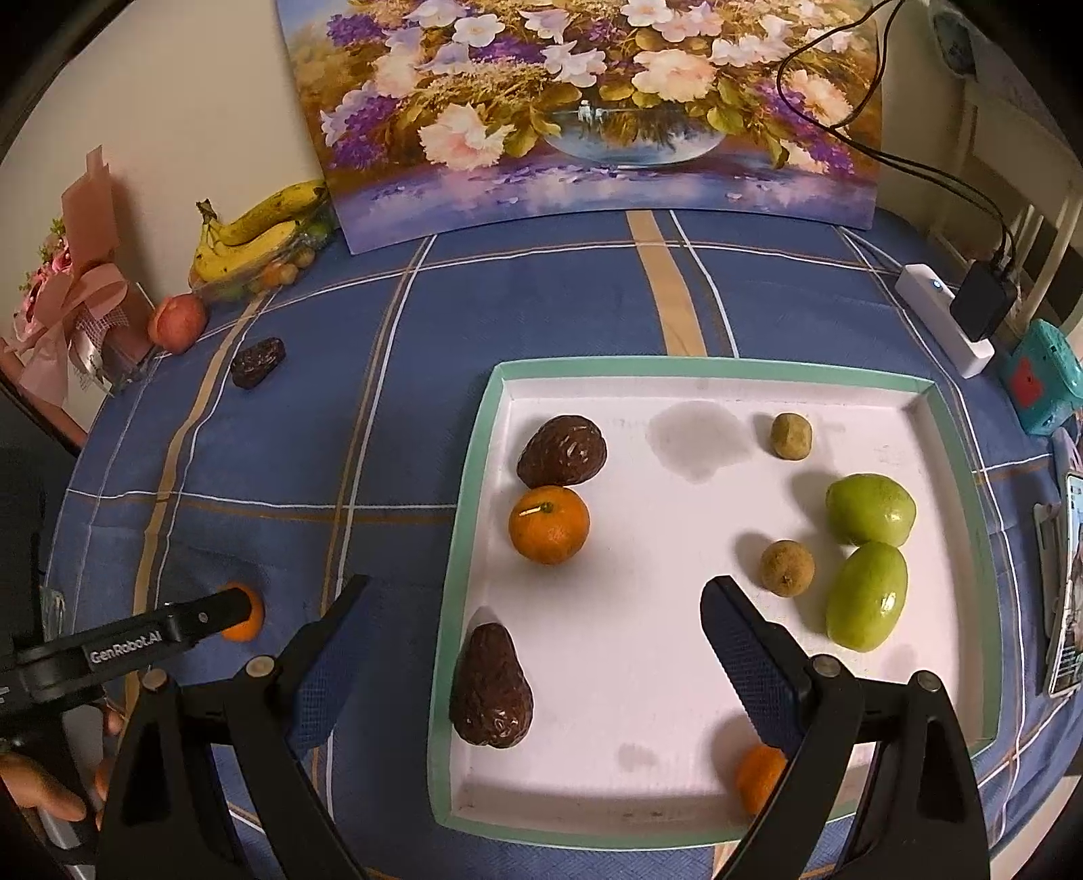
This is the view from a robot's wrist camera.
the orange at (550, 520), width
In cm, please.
~3.5 centimeters
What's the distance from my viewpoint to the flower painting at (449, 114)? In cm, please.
~26.7 centimeters
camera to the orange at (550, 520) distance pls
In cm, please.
~17.3 centimeters
